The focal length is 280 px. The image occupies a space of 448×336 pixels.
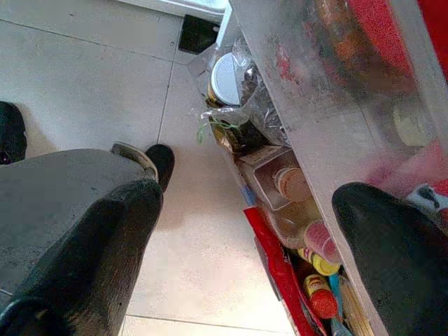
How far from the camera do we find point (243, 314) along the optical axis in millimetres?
692

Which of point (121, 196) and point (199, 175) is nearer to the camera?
point (121, 196)

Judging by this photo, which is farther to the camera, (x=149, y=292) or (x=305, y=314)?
(x=149, y=292)

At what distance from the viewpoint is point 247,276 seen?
2.236 feet

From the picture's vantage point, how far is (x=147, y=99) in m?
0.596

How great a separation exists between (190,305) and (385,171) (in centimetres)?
66.8

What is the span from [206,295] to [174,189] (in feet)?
0.877

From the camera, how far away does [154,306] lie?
65.7 centimetres

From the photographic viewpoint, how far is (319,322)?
35.6 cm

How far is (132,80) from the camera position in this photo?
0.586 m

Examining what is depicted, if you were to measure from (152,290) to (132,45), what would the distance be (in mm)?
539

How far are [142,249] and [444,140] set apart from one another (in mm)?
92

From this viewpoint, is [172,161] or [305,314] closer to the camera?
[305,314]

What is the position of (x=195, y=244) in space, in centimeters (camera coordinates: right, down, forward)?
(-6.7, 18.4, 65.4)

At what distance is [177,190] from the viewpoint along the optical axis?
2.069 ft

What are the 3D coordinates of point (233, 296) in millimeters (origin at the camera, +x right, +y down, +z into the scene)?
(23, 320, 683)

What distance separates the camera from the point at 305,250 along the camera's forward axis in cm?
37.6
